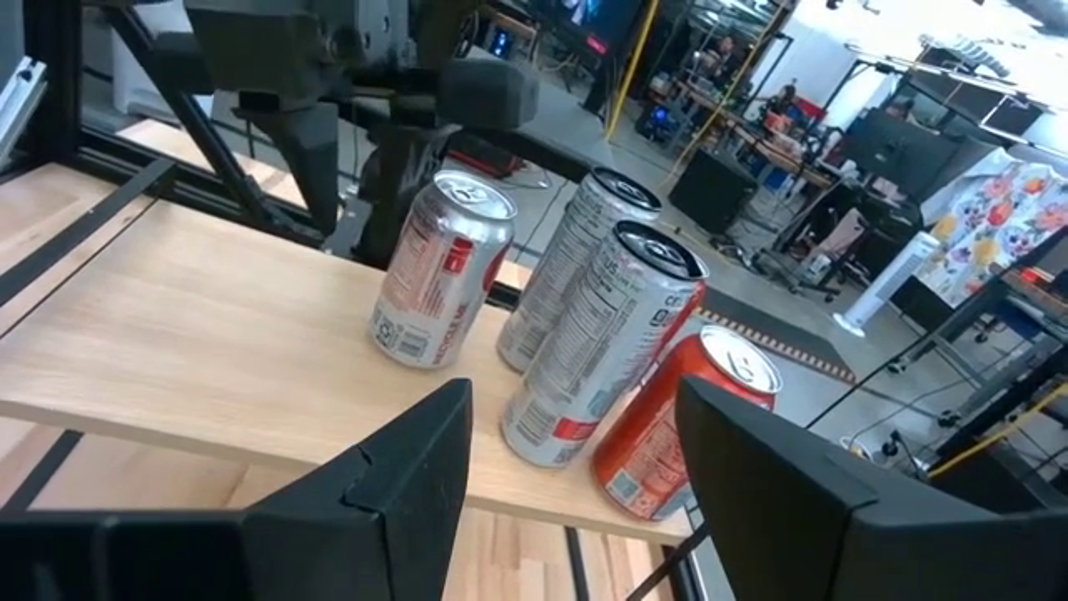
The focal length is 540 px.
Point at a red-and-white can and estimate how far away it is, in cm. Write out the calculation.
Location: (438, 272)
Edges: (402, 362), (481, 177)
Apparent span = sqrt((481 - 402)**2 + (362 - 177)**2) = 201 px
True span ~ 13.5 cm
Distance = focal length * true span / apparent span = 540 * 13.5 / 201 = 36.3 cm
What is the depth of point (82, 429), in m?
0.248
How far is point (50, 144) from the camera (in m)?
0.568
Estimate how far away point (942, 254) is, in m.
3.672
